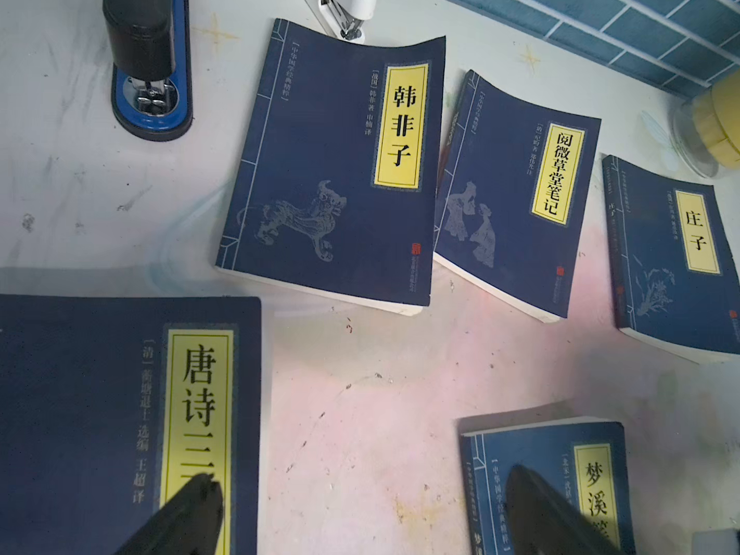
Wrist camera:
To get the cover at (514, 180) out of the picture by the shortest sideways route, do I slide it right or left?
right
If the cover at (514, 180) had to be moved to sit on the centre marker, should it go left or right?
left
